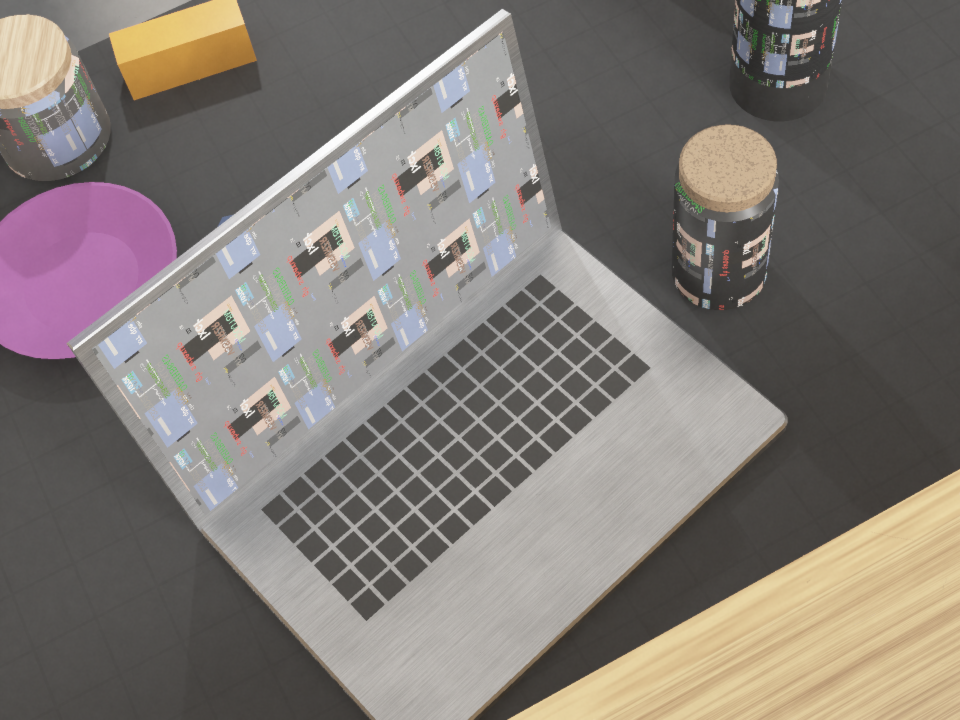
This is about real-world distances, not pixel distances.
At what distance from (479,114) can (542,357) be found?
0.182m

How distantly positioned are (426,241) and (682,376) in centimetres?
20.1

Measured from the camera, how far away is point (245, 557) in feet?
3.303

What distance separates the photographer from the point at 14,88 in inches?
43.65

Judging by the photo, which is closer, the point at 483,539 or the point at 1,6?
the point at 483,539

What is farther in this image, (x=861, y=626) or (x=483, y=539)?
(x=483, y=539)

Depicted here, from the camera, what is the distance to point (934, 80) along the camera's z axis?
1.163 metres

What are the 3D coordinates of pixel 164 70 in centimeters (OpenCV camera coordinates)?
(-25.4, -23.3, 121.3)

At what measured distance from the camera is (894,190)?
1.117m

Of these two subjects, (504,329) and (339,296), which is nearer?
(339,296)

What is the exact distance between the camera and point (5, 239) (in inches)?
45.27

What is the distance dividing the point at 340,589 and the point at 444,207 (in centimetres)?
26.3

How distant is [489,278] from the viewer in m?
1.087

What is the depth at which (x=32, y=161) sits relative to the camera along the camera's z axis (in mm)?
1167

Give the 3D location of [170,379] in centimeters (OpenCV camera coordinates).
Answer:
(-19.0, 1.2, 92.1)

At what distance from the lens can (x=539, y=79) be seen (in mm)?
1201

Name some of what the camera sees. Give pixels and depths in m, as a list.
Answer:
- jar (723,216): 0.977 m

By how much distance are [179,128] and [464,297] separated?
301 mm
